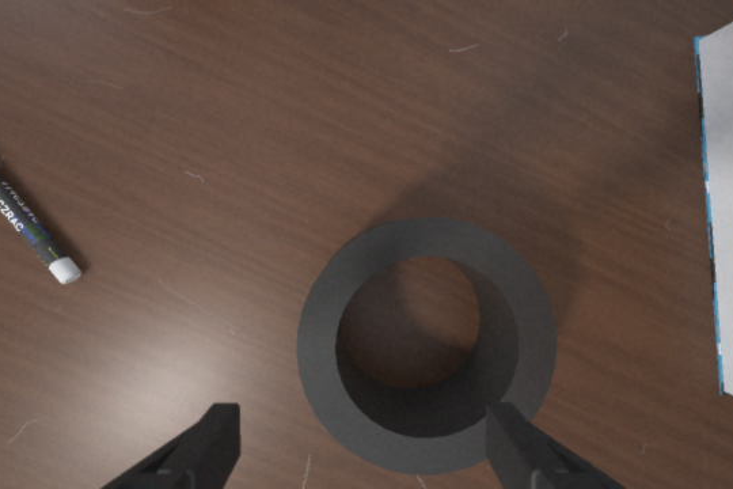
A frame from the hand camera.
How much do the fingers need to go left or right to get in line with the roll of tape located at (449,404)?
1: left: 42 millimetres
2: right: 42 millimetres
2
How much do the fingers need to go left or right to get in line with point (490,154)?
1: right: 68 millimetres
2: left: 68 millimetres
1
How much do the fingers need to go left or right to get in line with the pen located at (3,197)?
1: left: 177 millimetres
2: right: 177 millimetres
1
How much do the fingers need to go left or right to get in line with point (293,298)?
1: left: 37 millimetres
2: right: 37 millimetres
1
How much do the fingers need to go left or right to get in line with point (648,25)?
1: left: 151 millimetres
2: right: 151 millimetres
2
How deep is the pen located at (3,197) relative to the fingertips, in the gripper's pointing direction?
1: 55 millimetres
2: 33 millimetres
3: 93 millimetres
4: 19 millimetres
3
